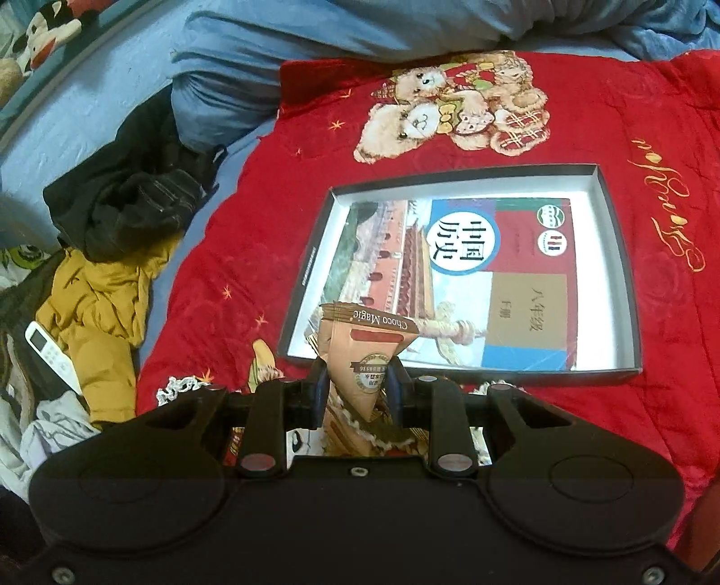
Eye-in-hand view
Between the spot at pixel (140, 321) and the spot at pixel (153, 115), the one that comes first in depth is the spot at pixel (140, 321).
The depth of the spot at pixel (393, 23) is 17.5 in.
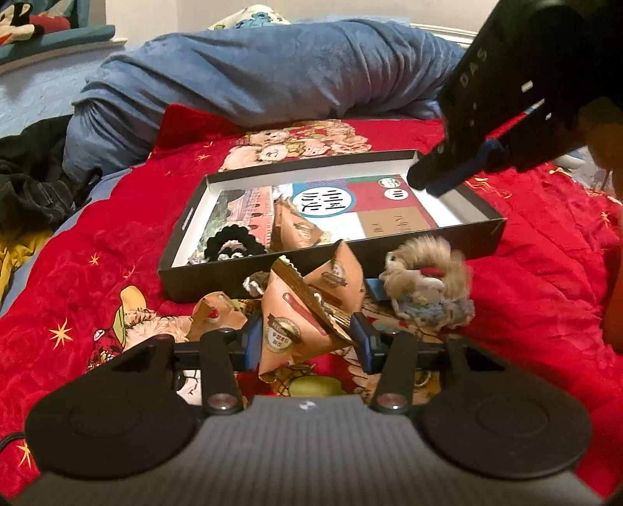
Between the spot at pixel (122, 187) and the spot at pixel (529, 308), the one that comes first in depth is the spot at pixel (529, 308).
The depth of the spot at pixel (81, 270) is 10.6 in.
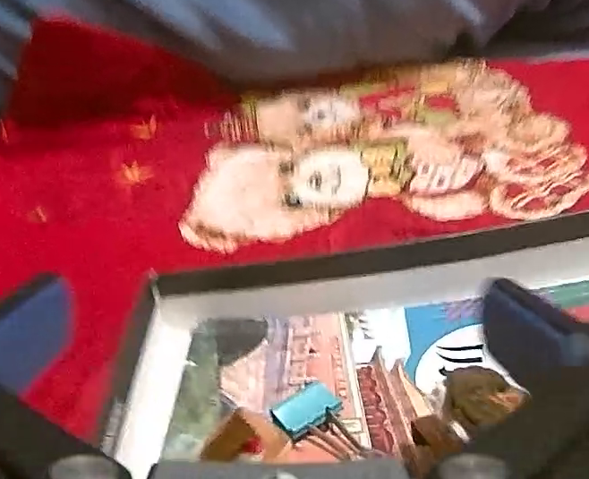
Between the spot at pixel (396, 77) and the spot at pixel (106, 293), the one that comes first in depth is the spot at pixel (106, 293).
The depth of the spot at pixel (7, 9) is 20.7 in.
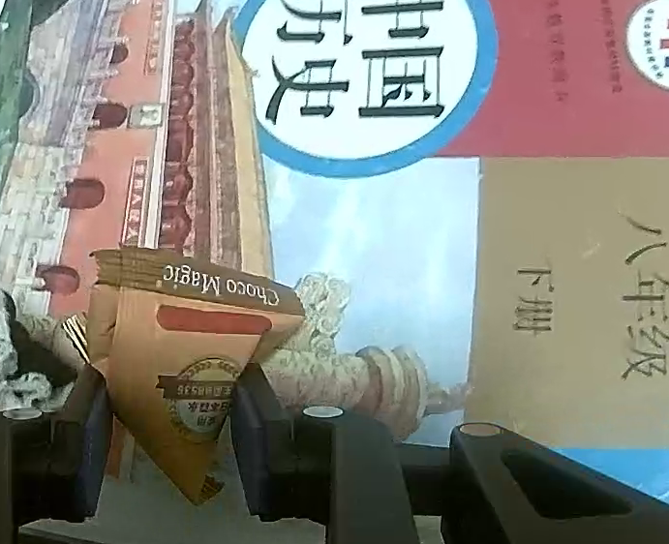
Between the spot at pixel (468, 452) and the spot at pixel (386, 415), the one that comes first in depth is the spot at pixel (468, 452).
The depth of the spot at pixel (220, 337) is 4.7 in.
